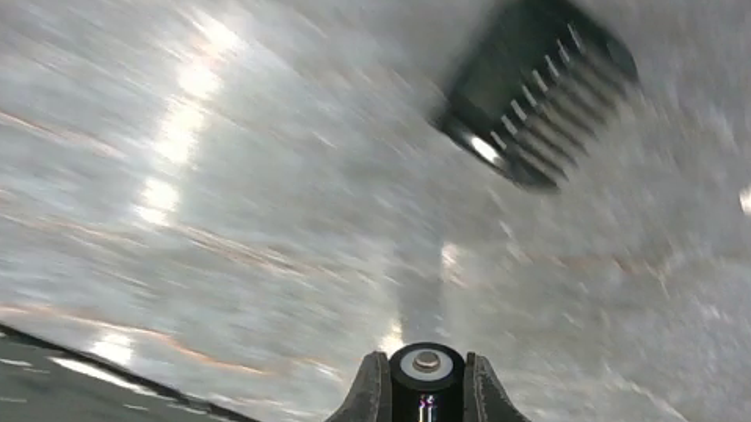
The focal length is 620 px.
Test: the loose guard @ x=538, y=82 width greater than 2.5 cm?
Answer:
yes
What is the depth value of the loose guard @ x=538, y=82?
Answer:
about 17.0 cm
